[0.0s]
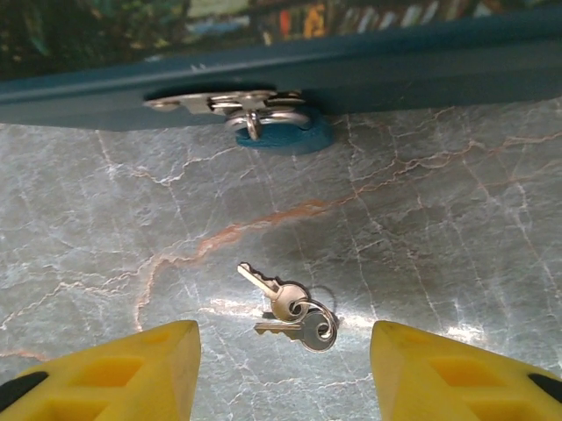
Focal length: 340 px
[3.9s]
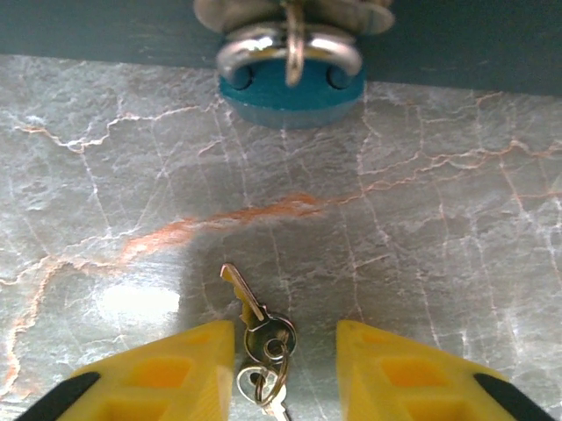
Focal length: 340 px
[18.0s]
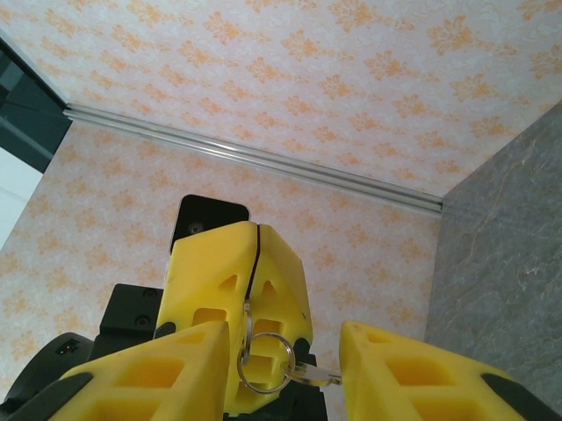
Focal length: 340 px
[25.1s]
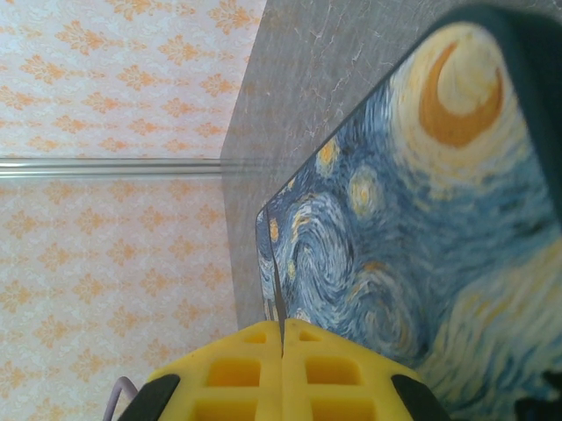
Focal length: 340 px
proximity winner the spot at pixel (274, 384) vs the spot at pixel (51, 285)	the spot at pixel (274, 384)
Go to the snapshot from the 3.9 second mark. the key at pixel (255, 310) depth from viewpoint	9.1 cm
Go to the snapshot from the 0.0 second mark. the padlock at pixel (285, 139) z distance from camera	9.3 cm
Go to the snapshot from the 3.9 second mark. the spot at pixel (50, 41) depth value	8.2 cm
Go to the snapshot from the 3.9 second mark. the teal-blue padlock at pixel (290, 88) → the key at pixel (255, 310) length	5.9 cm
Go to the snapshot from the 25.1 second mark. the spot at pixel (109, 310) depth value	68.4 cm
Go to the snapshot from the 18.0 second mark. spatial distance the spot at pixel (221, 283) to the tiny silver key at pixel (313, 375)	4.8 cm
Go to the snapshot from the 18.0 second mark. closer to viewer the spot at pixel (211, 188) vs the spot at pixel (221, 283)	the spot at pixel (221, 283)
